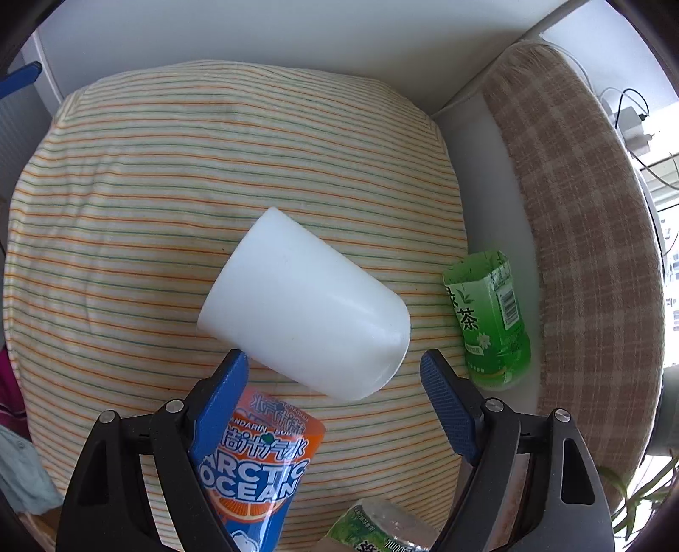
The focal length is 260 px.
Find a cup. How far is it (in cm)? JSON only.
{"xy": [306, 309], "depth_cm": 10.2}
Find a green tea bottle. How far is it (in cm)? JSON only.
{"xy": [489, 319], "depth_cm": 17.2}
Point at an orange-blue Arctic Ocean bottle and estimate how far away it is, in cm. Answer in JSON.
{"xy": [259, 463], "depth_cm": 9.2}
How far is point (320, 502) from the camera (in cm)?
15.0
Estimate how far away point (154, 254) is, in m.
0.14
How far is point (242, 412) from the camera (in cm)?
9.7
